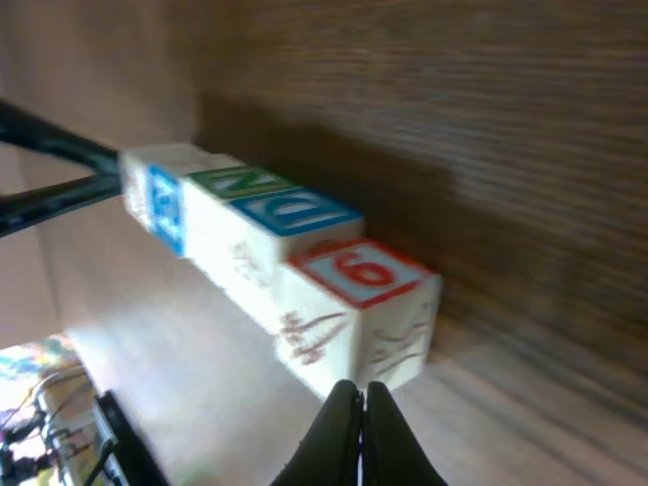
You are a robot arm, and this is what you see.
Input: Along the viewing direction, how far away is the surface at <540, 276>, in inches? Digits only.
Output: 3.5
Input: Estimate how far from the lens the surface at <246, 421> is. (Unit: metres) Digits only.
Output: 0.238
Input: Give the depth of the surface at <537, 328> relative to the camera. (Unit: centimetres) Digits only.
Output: 9.3
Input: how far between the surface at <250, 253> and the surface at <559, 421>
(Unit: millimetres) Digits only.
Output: 86
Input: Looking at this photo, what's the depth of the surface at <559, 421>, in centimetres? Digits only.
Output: 9.3
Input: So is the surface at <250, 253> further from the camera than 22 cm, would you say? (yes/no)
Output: no
